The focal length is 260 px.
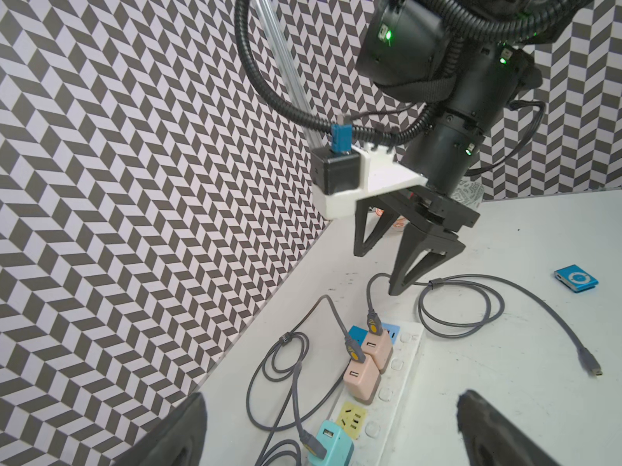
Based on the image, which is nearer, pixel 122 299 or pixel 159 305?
pixel 122 299

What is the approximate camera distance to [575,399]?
0.257 m

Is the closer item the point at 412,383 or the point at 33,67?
the point at 412,383

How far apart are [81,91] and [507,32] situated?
52.6 centimetres

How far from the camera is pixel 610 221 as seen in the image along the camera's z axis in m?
0.413

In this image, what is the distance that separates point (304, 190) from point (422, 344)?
0.509 meters

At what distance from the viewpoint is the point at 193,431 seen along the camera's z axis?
3.06 inches

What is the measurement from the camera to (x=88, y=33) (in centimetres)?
42.1

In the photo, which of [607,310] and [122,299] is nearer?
[607,310]

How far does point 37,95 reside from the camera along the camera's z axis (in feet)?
1.235

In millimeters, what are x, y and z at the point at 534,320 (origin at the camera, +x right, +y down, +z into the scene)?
(305, 112, 340)

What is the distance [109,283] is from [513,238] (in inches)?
27.41

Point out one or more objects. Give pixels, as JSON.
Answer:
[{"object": "grey cable", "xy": [594, 371]}]

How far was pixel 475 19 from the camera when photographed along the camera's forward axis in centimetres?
17.9

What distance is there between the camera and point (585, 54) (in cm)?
44.8

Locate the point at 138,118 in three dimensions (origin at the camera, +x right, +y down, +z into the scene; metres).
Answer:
(-0.290, -0.179, 0.466)

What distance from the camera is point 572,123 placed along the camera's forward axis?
19.64 inches

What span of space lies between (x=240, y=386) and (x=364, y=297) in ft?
0.900
